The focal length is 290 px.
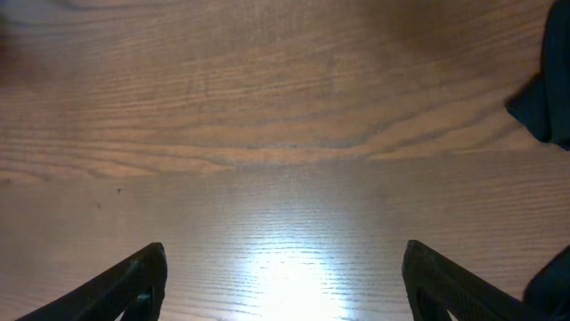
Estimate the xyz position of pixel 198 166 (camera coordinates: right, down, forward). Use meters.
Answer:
(-0.097, 0.008, 0.333)

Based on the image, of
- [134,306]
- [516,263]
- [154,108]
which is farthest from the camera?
[154,108]

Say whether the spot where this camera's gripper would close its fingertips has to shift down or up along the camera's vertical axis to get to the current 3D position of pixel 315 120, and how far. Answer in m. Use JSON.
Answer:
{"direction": "up", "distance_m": 0.074}

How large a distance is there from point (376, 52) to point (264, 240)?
225mm

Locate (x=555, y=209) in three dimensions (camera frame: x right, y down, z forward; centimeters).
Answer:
(23.4, 4.4, 24.5)

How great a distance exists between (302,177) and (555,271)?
9.11 inches

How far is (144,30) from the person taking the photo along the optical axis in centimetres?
35.0

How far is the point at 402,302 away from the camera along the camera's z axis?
0.913 feet

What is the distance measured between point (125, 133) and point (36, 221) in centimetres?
19.4

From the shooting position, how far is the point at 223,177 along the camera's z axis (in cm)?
32.6

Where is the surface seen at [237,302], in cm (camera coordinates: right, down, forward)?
(-5.0, 16.1, 32.3)

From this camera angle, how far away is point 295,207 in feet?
0.999

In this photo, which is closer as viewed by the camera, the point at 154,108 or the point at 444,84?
the point at 444,84

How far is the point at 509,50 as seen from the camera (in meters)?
0.252

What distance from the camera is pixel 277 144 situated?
12.14 inches

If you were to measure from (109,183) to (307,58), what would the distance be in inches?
11.37

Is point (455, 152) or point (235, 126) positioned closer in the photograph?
point (455, 152)

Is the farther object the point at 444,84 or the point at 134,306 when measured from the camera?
the point at 444,84

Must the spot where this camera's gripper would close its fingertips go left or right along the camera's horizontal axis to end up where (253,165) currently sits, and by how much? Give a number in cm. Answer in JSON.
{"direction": "left", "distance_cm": 3.1}

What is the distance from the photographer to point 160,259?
9.3 cm

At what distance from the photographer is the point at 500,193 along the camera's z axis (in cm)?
25.6

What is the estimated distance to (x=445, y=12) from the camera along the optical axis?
26.5 centimetres

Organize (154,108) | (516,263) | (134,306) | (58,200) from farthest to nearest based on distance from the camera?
(58,200)
(154,108)
(516,263)
(134,306)

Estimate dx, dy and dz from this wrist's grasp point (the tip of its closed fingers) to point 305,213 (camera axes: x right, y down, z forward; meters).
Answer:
(0.024, 0.022, 0.207)

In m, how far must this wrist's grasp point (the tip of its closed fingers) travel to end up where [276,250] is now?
0.225

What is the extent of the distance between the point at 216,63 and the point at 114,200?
0.216 m

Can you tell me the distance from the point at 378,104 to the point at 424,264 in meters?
0.221
